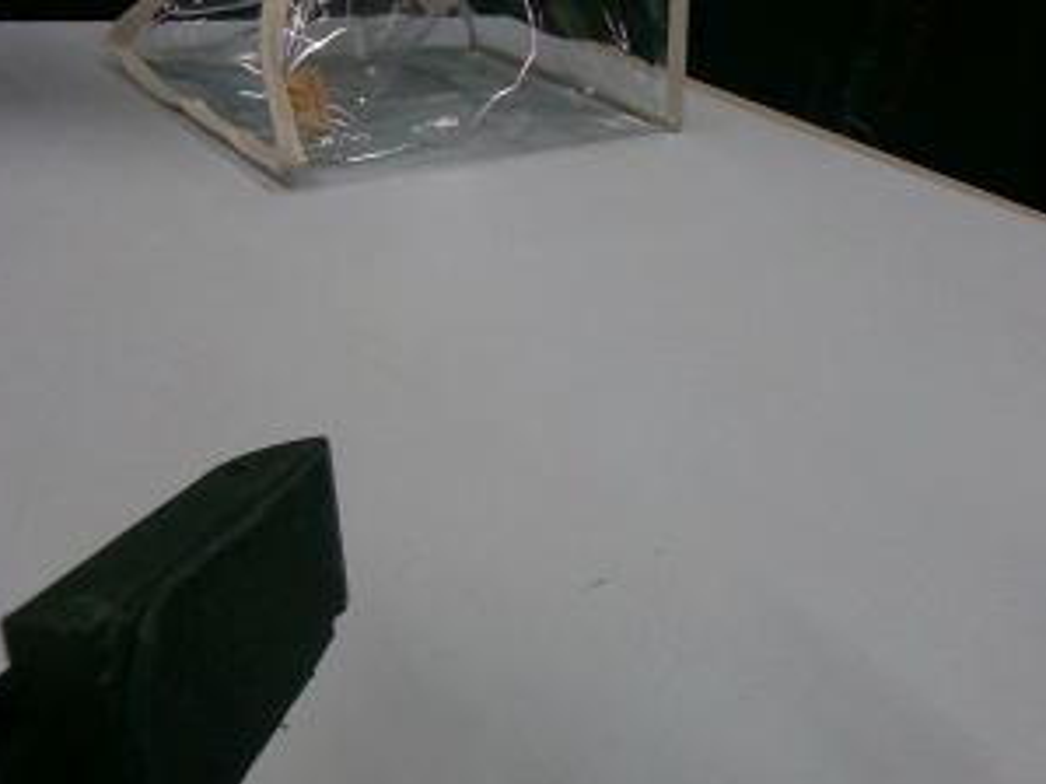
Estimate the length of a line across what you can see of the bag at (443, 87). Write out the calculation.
True span: about 29.2 cm
Endpoints: (141, 87), (680, 87)
Span in pixels = 680 - 141 = 539 px
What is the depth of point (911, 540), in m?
0.205
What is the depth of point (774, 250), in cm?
35.0
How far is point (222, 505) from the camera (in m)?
0.072
